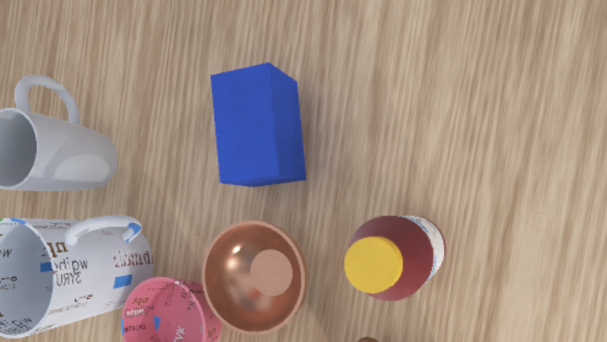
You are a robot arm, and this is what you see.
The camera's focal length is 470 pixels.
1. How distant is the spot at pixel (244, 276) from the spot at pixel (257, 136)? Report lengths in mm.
135
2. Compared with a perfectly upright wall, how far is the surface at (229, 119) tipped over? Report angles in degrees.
90
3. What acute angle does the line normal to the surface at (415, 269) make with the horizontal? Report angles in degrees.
25
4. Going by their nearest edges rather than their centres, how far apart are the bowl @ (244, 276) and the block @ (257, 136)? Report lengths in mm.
32
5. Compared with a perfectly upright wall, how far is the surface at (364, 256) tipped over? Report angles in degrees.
90
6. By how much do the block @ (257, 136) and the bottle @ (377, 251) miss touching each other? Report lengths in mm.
84
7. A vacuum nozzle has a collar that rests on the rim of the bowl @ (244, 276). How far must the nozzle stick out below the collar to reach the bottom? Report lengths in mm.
37
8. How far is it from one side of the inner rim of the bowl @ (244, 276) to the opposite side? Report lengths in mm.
90
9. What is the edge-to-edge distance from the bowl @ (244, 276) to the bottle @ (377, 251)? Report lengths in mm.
56
